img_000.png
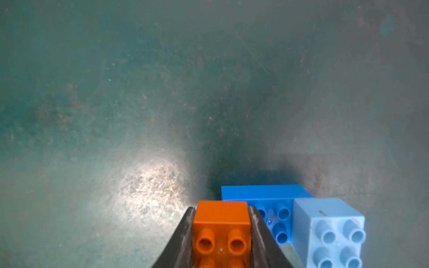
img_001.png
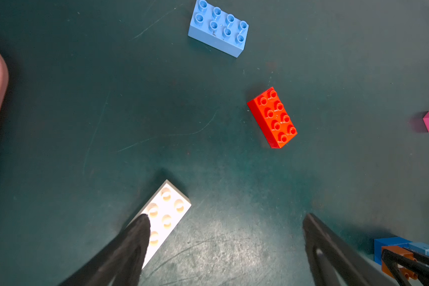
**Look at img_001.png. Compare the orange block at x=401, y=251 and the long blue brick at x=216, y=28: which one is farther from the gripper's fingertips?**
The orange block

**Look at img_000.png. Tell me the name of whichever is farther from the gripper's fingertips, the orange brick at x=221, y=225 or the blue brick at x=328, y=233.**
The blue brick

